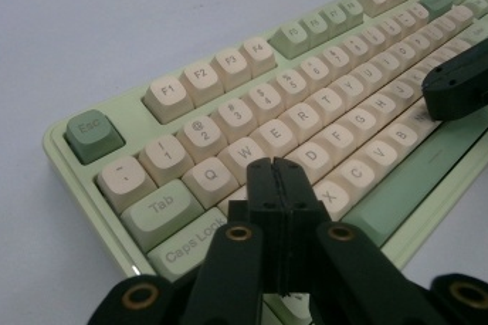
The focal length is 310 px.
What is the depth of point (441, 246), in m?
0.153
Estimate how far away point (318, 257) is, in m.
0.069
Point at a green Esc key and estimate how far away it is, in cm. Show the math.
Pixel: (92, 129)
Edges: (70, 147), (112, 124)
Apparent size = sqrt((112 - 70)**2 + (147 - 124)**2) = 48 px
Physical size ~ 2.1 cm
Distance from the camera = focal length * physical size / apparent size = 310 * 2.1 / 48 = 13.6 cm
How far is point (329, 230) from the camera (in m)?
0.071
